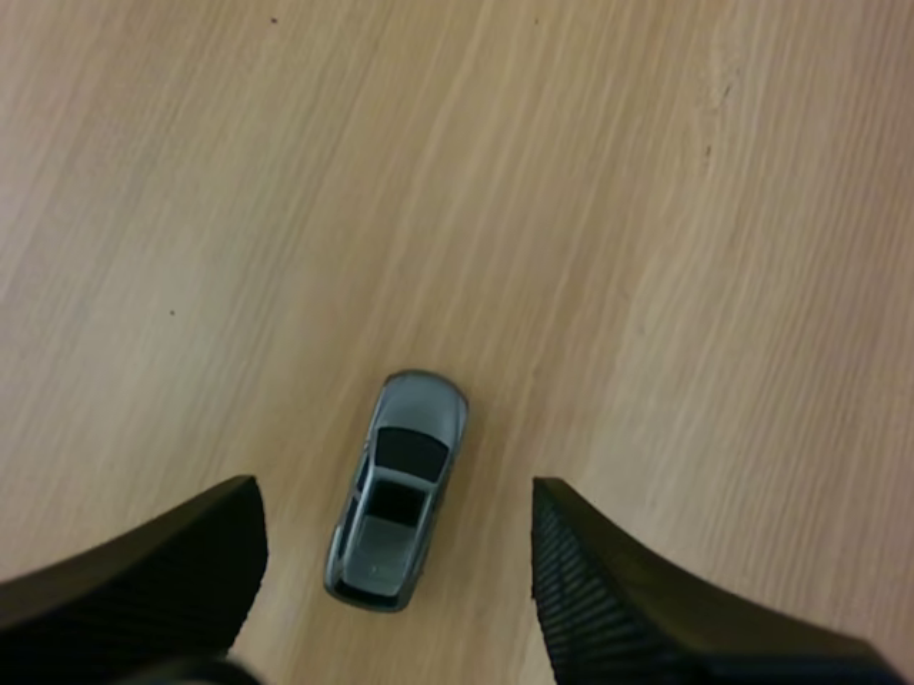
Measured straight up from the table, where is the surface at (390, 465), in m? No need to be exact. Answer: approximately 0.02 m
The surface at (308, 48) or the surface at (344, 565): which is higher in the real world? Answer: the surface at (344, 565)
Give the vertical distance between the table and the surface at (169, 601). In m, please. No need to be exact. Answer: approximately 0.09 m
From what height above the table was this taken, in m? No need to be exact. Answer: approximately 0.18 m
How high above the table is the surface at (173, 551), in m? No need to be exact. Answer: approximately 0.09 m
